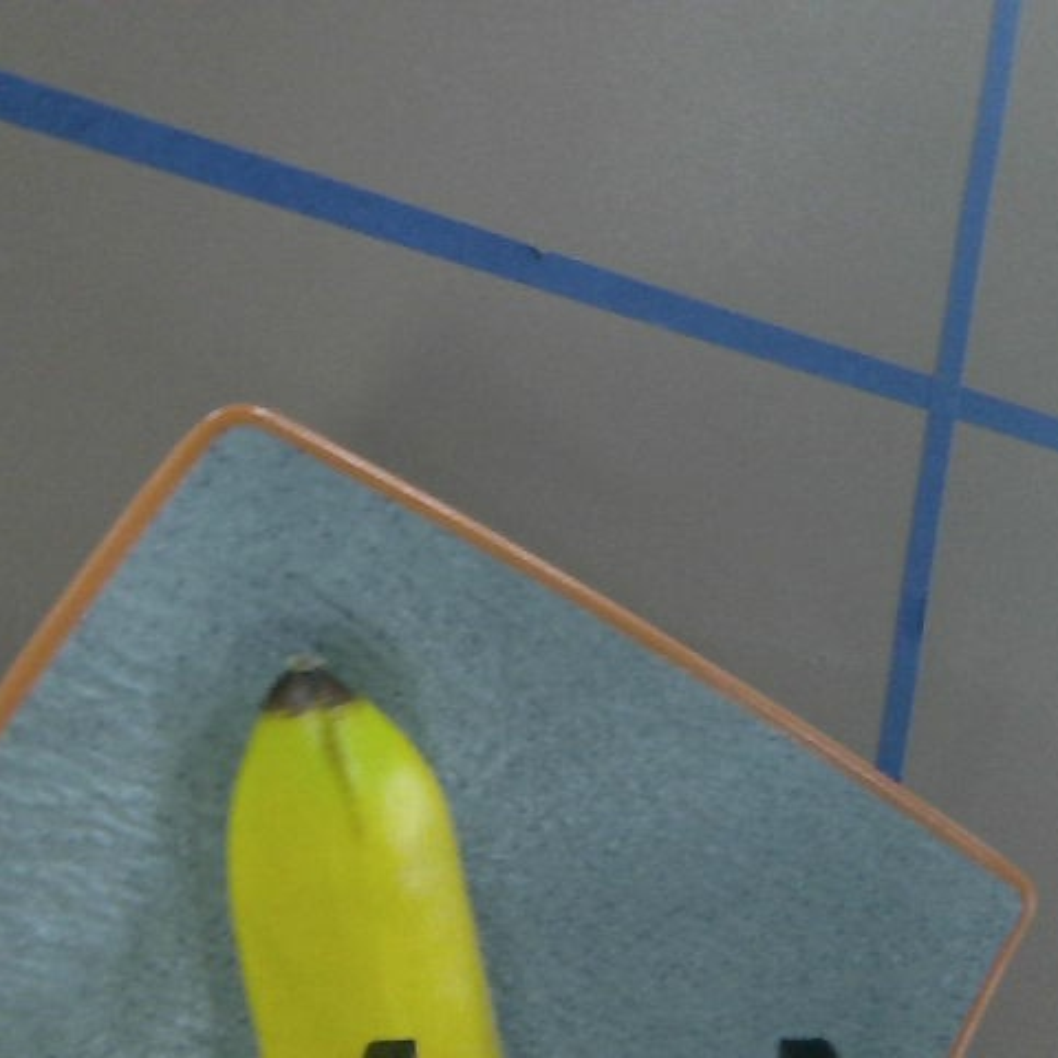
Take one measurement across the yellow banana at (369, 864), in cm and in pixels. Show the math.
Physical span ≈ 4.0 cm
Edge pixels: (231, 890), (456, 848)
Span in the image = √((456 − 231)² + (890 − 848)²) = 229 px
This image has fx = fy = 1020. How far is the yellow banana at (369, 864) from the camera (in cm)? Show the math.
Distance = focal length × physical span ÷ span in the image = 1020 × 4.0 ÷ 229 = 17.8 cm
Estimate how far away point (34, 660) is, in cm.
15.7
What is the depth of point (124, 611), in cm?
16.3
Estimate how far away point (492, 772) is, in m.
0.20
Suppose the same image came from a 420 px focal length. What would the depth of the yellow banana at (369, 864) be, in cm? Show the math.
Distance = focal length × physical span ÷ span in the image = 420 × 4.0 ÷ 229 = 7.3 cm
